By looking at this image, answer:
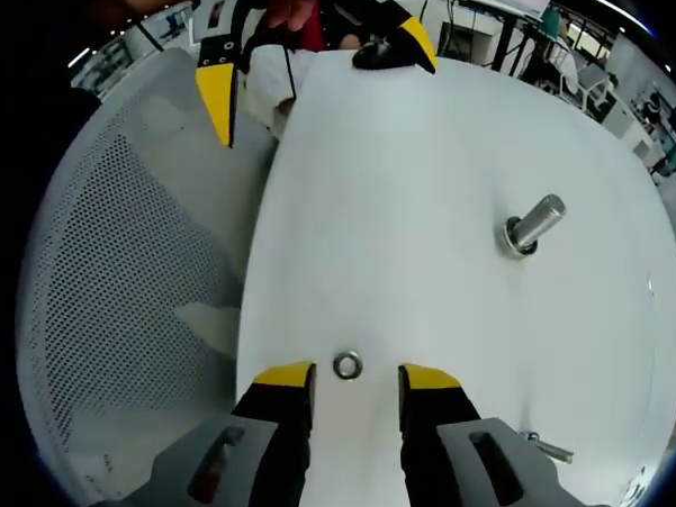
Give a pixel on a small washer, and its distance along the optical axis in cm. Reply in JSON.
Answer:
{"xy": [348, 365], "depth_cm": 13.7}

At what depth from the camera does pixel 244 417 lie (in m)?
0.061

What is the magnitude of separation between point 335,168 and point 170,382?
8.51 inches

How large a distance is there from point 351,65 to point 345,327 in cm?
37.8

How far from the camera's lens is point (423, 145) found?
206 mm

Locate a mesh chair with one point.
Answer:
(136,269)

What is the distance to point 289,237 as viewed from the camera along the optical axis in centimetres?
17.6

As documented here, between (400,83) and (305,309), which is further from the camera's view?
(400,83)

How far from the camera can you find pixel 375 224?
175 mm

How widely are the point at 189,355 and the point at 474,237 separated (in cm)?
23.0

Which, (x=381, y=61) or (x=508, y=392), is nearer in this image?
(x=508, y=392)

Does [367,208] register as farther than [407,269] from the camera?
Yes

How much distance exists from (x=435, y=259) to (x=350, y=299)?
6.7cm

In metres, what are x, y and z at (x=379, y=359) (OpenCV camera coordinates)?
(0.026, 0.066, 0.137)

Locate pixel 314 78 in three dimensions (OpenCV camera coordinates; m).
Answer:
(-0.037, -0.258, 0.282)

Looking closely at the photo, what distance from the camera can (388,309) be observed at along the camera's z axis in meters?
0.149

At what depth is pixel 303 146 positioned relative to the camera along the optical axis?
0.216 m

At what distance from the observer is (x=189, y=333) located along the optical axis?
139 millimetres

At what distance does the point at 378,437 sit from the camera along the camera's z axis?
116 mm
